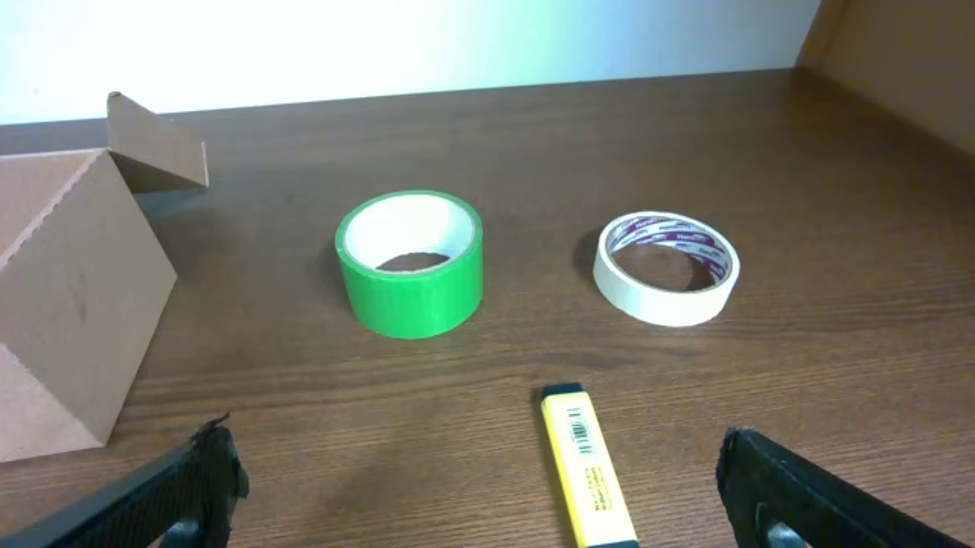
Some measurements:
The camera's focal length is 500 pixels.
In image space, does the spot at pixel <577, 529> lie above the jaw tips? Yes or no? No.
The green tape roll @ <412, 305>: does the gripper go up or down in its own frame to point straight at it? Go down.
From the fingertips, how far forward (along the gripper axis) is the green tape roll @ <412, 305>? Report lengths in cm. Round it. 18 centimetres ahead.
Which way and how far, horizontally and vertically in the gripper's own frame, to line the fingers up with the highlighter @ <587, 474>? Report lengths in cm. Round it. It's 5 centimetres right and 11 centimetres down in the gripper's frame.
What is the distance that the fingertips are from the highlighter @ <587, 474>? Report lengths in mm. 151 millimetres.
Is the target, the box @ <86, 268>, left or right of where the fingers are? The answer is left.
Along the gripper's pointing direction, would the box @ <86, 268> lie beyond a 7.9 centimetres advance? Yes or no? Yes
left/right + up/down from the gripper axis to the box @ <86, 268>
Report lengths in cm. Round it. The alignment correction needed for the box @ <86, 268> in gripper coordinates is 20 centimetres left and 3 centimetres down.
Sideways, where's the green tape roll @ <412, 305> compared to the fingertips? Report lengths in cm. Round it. 4 centimetres left, roughly.
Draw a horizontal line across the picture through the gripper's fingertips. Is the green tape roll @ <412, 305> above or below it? In the picture, the green tape roll @ <412, 305> is above the gripper's fingertips.
